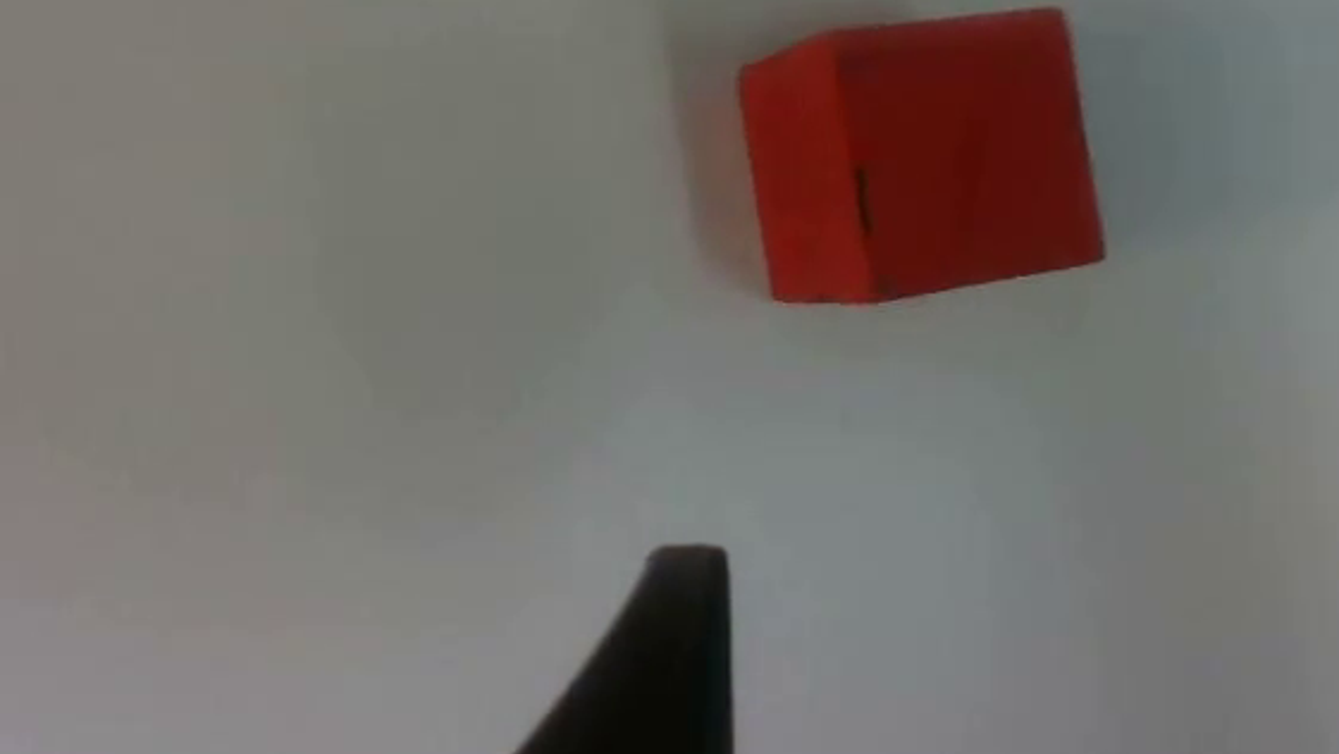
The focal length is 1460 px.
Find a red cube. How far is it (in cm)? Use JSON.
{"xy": [915, 146], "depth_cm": 25.4}
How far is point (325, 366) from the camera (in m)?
0.27
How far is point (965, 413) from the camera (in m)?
0.31
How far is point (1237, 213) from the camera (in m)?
0.34
